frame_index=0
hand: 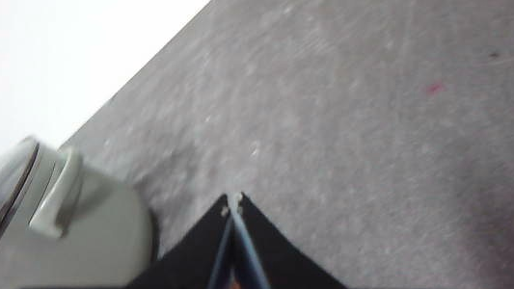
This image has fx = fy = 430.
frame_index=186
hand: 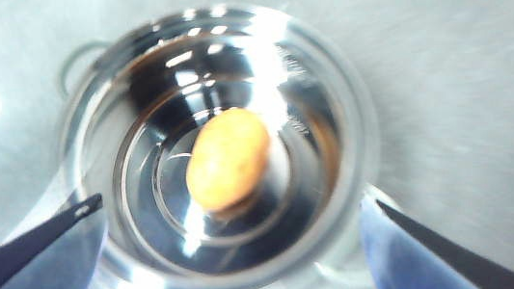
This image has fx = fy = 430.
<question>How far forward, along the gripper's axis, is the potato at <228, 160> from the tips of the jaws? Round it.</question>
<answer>It's 19 cm.</answer>
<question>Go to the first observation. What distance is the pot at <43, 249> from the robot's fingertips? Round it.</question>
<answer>About 23 cm straight-line.</answer>
